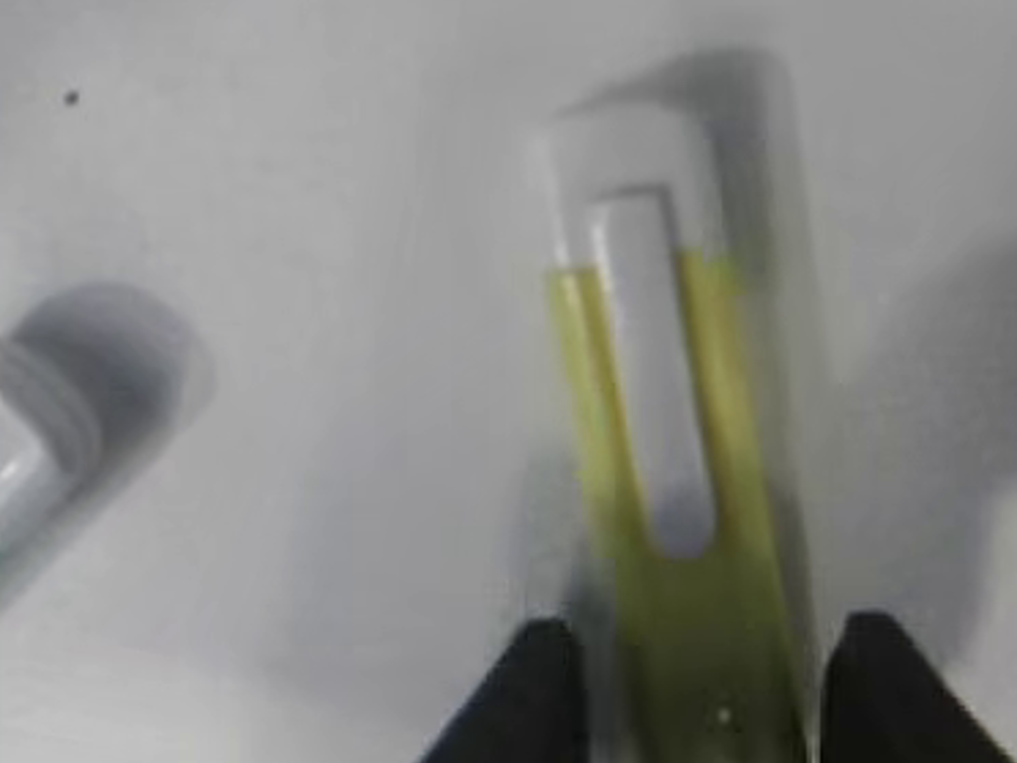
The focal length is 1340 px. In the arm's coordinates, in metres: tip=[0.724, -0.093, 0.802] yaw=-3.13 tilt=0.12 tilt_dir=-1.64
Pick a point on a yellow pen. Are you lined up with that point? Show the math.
Yellow pen: at (695, 674)
Going straight down, the gripper lands at: (694, 657)
Gap right in the image ≈ 0.000 m
Gap up in the image ≈ 0.001 m
Image right, in the arm's axes = (cos(yaw), sin(yaw)) = (cos(-3.13), sin(-3.13)) = (-1.000, -0.012)
Image up, in the arm's axes = (-sin(yaw), cos(yaw)) = (0.012, -1.000)
Move = gap right * image right + gap up * image up = 0.000 * (-1.000, -0.012) + 0.001 * (0.012, -1.000) = (0.000, -0.001) m
New position = tip + move = (0.724, -0.093) + (0.000, -0.001) = (0.724, -0.094) m
Distance to move = sqrt(0.000^2 + (-0.001)^2) = 0.001 m
Lined up (within 0.02 m)? 0.001 < 0.02, so yes
